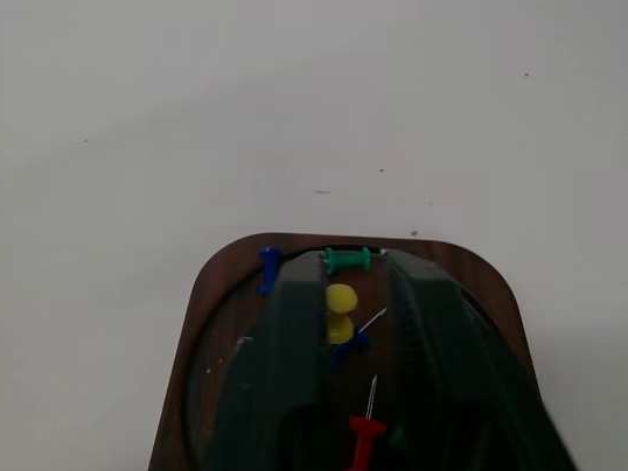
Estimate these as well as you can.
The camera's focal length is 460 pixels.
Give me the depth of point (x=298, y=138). 7.2 inches.
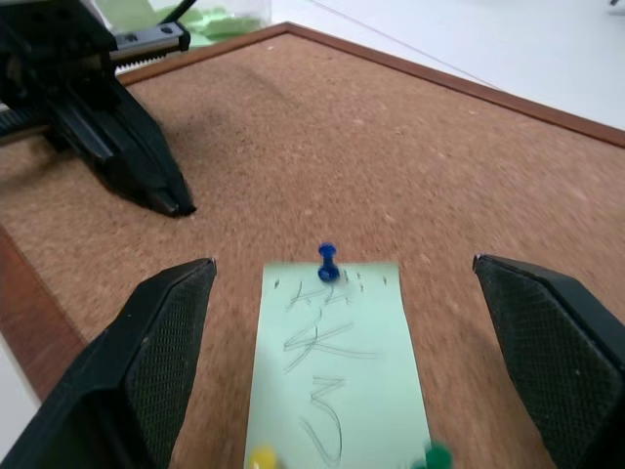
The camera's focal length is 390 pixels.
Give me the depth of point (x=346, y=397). 4.5 inches.
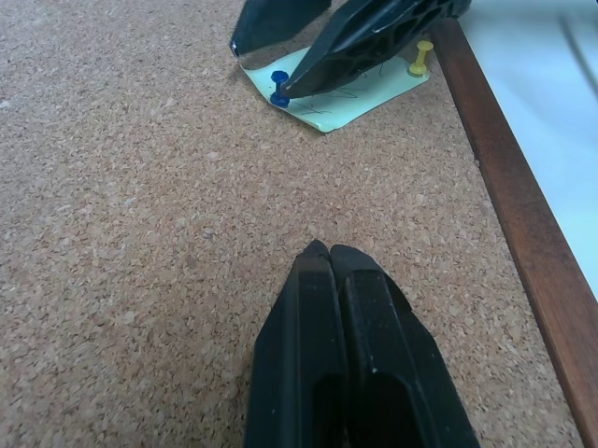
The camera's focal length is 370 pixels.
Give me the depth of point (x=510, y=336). 3.8 inches.
